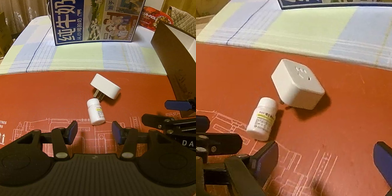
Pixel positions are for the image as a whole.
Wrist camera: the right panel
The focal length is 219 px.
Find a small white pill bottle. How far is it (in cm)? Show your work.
Pixel: (263, 118)
Edge pixels: (255, 139), (270, 98)
Size in pixels = √((270 - 255)² + (139 - 98)²) = 44 px
Physical size ≈ 5.2 cm
Distance = focal length · physical size / size in pixels = 219 · 5.2 / 44 = 25.9 cm
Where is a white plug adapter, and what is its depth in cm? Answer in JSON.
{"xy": [297, 84], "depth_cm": 22.9}
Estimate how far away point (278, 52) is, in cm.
34.4
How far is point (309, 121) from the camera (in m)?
0.253
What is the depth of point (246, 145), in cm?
24.8
